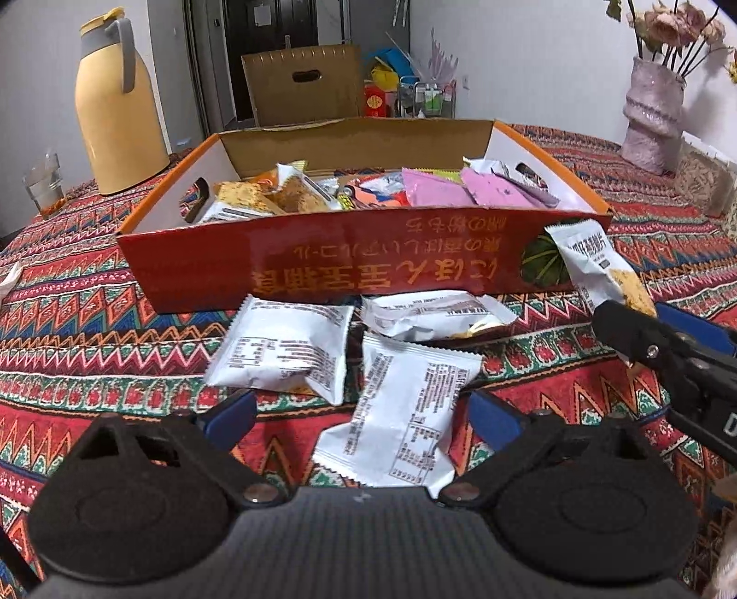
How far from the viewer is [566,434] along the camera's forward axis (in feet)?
0.271

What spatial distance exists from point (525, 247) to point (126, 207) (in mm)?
471

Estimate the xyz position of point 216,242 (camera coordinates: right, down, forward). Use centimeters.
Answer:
(-8.2, -3.6, 17.9)

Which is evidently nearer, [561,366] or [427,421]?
[427,421]

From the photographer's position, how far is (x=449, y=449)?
14.8 centimetres

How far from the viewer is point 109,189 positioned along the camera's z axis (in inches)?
16.54

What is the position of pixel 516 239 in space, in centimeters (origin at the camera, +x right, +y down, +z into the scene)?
(9.1, -4.0, 18.8)

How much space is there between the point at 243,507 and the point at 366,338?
0.426 ft

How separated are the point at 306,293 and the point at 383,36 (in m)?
2.999

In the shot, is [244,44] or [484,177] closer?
[484,177]

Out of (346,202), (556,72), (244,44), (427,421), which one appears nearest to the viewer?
(427,421)

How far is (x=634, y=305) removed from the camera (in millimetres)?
123

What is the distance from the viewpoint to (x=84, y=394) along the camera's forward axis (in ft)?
0.549

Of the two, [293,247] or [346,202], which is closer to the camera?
[293,247]

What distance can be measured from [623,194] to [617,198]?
0.032 m

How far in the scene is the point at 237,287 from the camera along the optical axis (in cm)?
20.5

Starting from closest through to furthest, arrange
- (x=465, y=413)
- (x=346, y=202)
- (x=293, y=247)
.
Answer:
(x=465, y=413)
(x=293, y=247)
(x=346, y=202)

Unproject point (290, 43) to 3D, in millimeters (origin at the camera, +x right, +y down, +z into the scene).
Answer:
(-939, -3427, 3424)

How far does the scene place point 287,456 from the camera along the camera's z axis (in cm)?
14.9

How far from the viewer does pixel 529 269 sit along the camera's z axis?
0.206 meters

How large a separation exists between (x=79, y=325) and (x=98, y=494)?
24.8 centimetres

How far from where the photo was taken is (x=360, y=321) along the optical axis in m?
0.193

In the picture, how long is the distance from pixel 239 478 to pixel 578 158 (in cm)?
63.5
